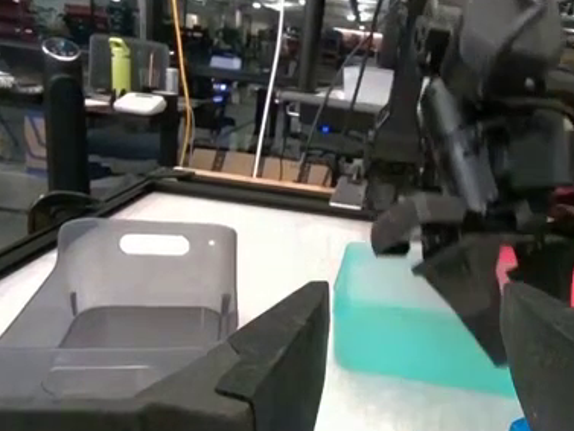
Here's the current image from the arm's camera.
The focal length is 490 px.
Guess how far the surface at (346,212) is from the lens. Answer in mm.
About 774 mm.
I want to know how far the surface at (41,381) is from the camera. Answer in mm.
About 275 mm.
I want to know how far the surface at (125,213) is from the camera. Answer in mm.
About 708 mm.
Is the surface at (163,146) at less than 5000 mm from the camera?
Yes.
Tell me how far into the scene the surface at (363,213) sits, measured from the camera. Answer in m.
About 0.767 m.
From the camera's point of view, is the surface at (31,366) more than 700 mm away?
No.
